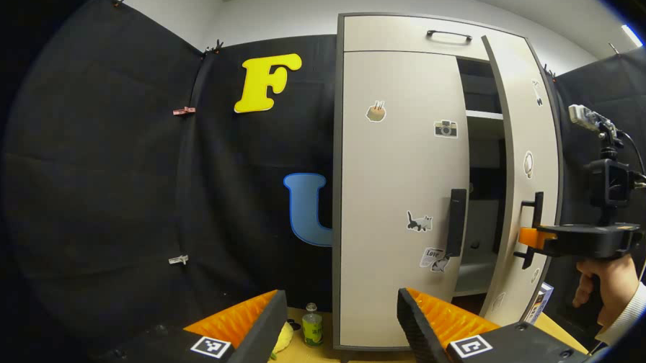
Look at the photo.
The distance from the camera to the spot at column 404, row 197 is 43 centimeters.
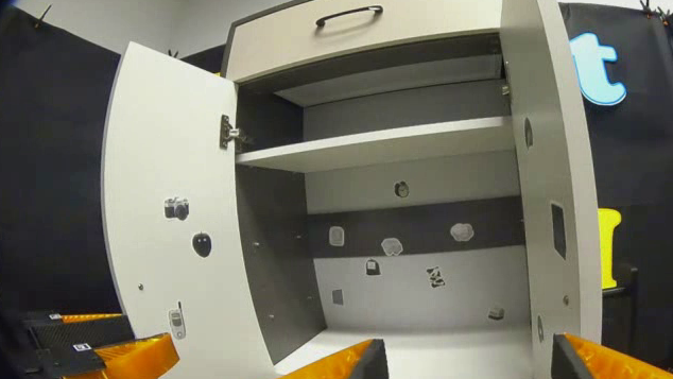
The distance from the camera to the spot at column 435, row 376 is 45 centimeters.
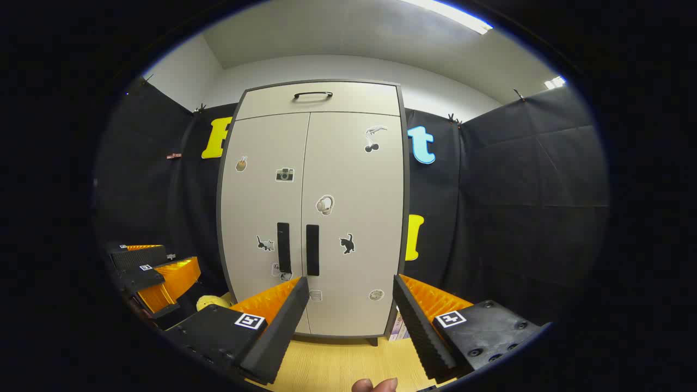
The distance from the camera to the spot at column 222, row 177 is 38 centimeters.
